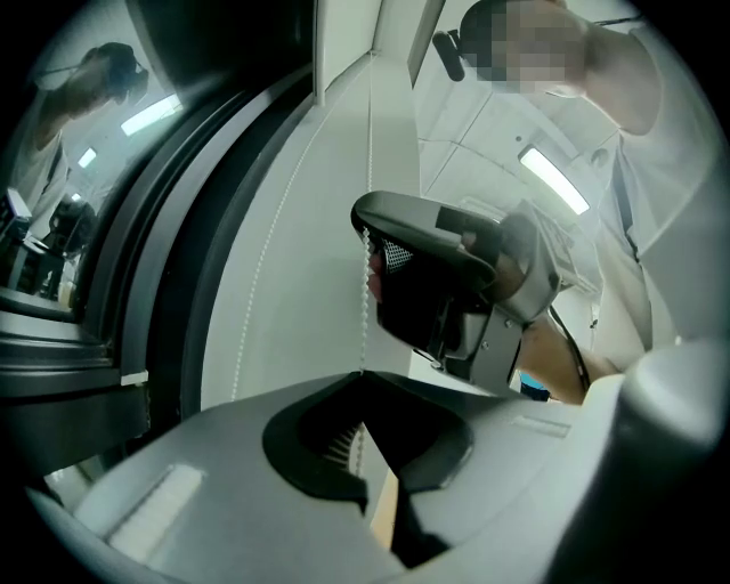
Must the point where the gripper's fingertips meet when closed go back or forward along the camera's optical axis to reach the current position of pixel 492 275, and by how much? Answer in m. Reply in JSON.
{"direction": "back", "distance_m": 0.020}

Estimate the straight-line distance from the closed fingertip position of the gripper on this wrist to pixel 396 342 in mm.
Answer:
70

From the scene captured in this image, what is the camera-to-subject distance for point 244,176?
0.517 feet

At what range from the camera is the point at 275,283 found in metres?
0.173

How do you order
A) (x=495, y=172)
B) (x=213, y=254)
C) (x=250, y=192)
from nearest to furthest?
(x=213, y=254), (x=250, y=192), (x=495, y=172)

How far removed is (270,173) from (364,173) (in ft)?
0.443

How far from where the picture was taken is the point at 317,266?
0.184m

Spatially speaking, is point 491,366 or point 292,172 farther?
point 292,172

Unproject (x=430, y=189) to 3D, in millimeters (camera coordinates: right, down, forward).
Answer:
(835, -1249, 1877)

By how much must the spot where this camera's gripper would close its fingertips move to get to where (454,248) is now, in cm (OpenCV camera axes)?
(4.5, -7.8, -1.9)

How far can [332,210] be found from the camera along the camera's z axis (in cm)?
20.1

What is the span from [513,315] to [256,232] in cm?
25.4

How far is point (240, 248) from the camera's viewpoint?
17.4 centimetres

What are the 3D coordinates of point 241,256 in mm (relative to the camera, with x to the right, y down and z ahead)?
(-141, -40, 173)

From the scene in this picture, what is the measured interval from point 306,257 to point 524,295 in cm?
19.3

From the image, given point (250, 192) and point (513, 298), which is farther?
point (250, 192)

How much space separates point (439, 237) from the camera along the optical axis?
93mm

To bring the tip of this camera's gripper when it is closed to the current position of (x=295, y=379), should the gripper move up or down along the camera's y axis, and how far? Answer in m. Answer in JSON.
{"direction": "down", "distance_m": 0.038}

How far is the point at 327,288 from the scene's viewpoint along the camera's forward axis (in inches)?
7.12

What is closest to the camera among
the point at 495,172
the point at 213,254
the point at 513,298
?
the point at 513,298

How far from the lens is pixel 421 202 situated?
0.100 meters

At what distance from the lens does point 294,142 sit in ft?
0.722

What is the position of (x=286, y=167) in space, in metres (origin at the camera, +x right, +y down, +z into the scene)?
(-0.111, -0.180, 0.207)

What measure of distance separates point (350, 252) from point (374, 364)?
12.4 cm

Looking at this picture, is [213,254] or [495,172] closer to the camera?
[213,254]

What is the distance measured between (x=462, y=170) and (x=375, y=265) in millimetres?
2146

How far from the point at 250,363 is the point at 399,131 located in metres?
0.444
